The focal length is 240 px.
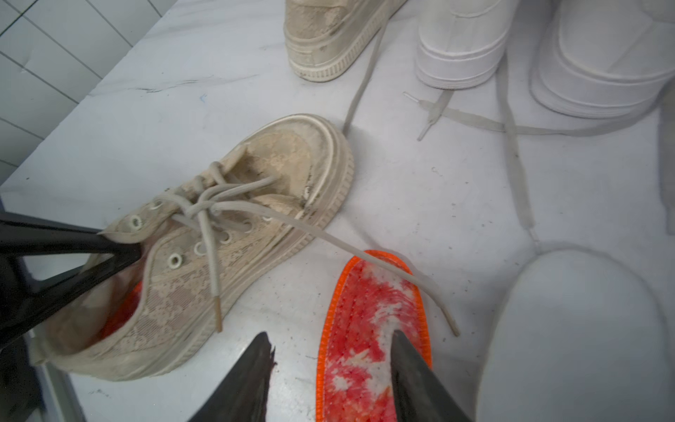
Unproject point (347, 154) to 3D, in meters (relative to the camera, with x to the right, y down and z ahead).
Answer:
(0.015, -0.042, 0.188)

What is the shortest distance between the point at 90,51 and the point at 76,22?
38mm

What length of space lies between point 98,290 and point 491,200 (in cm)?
29.4

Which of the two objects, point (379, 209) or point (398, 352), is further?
point (379, 209)

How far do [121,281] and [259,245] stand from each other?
0.105 meters

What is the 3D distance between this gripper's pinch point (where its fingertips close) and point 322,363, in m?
0.083

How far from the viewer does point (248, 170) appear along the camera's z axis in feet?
0.616

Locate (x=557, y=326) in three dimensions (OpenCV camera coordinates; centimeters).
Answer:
(13.6, 6.4, 13.9)

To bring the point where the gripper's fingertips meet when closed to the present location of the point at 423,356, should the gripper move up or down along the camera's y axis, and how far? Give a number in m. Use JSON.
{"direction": "down", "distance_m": 0.038}

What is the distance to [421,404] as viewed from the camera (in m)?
0.065

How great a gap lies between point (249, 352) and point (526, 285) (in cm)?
16.9

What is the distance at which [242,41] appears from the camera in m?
0.351

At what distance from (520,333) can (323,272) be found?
133 millimetres

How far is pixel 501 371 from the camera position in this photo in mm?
136

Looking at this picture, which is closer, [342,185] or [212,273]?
[212,273]

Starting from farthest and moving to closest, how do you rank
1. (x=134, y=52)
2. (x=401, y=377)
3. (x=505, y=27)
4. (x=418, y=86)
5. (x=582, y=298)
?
(x=134, y=52), (x=418, y=86), (x=505, y=27), (x=582, y=298), (x=401, y=377)

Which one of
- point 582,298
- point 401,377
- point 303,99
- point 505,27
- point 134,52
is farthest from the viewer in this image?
point 134,52

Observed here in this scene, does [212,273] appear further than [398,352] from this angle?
Yes

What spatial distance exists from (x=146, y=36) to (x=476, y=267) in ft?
2.041

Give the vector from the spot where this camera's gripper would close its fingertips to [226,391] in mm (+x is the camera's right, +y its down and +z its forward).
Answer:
(-29, -4, -30)

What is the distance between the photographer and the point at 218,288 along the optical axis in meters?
0.146

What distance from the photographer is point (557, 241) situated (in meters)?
0.165

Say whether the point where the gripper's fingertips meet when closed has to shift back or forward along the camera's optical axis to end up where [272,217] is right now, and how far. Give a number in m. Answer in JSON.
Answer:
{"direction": "forward", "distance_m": 0.058}

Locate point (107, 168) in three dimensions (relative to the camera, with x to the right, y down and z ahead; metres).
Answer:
(-0.298, -0.052, 0.318)

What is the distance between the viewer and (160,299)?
153 mm

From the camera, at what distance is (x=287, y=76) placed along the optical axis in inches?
11.73

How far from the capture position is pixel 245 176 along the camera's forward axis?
0.186m
